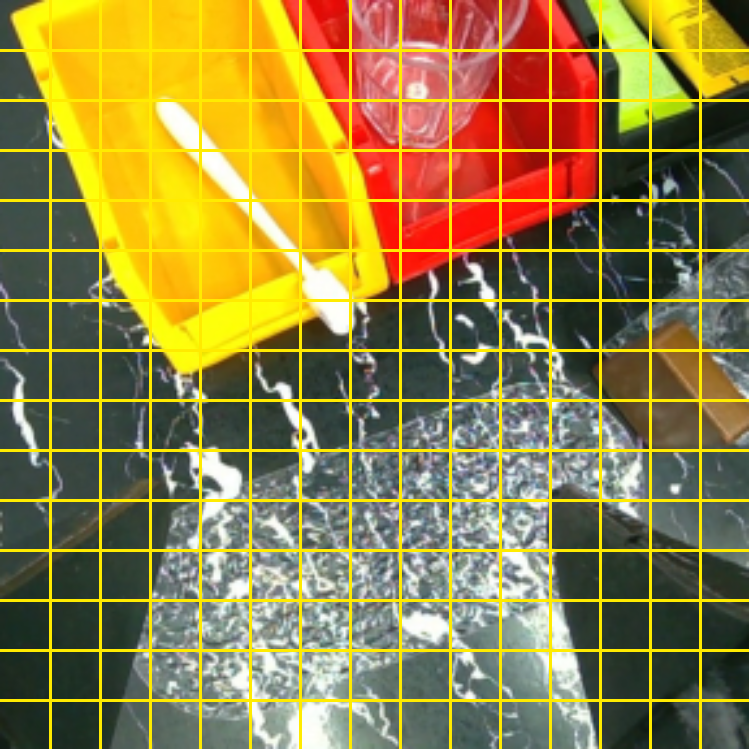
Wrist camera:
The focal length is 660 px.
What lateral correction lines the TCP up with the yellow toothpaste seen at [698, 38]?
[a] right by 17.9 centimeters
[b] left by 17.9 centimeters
a
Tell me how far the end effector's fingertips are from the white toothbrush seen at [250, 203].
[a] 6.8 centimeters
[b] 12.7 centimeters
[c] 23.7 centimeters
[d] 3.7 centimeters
c
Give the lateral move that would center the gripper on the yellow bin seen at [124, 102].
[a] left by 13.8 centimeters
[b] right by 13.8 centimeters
a
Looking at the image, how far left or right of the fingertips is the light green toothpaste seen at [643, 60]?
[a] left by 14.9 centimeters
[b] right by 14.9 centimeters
b
